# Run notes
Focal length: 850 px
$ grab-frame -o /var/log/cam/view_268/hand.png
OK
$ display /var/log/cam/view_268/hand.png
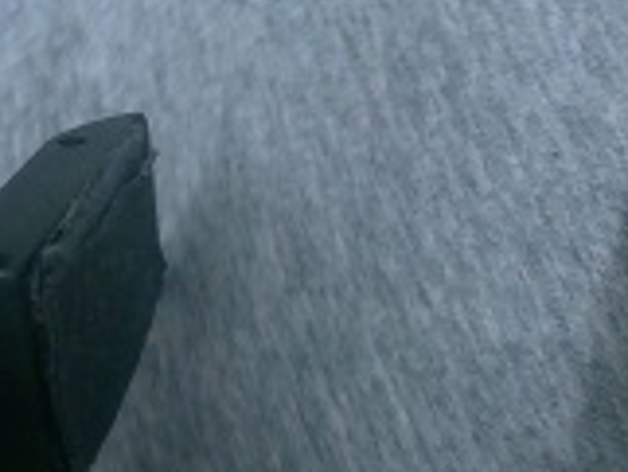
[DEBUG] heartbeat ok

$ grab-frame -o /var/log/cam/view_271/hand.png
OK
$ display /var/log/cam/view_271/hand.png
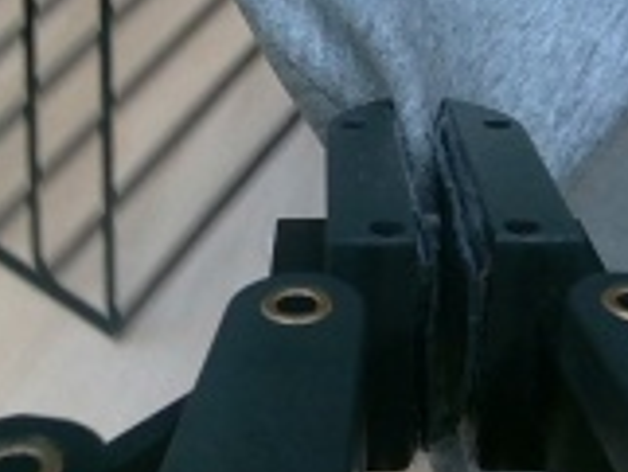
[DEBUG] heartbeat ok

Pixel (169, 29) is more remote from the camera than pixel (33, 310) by 60 millimetres.
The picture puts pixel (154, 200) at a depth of 293 millimetres.
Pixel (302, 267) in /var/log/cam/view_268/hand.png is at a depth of 103 millimetres.
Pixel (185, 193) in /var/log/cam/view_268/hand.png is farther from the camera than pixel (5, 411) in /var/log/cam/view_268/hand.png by 32 millimetres.
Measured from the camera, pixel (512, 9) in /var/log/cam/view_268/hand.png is 111 millimetres away.
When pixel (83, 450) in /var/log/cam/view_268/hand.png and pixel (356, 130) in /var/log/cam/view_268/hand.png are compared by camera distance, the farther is pixel (356, 130) in /var/log/cam/view_268/hand.png.
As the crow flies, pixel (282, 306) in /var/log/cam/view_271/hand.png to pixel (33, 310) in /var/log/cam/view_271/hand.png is 217 millimetres.
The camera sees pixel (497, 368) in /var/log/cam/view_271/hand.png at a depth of 86 millimetres.
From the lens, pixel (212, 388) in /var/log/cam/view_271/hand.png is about 66 millimetres away.
